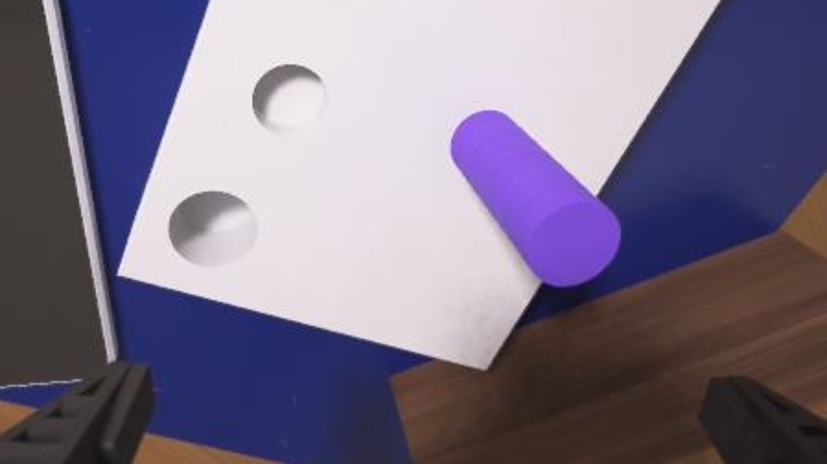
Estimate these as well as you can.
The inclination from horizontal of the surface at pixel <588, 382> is 90°.
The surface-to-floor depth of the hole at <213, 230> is 2.1 cm.
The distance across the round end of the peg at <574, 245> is 2.0 cm.
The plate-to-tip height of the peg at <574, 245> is 5.4 cm.
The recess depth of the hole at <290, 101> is 0.9 cm.
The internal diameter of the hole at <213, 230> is 2.4 cm.
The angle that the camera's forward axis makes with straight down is 33°.
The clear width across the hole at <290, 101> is 1.9 cm.
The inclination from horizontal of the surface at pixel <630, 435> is 0°.
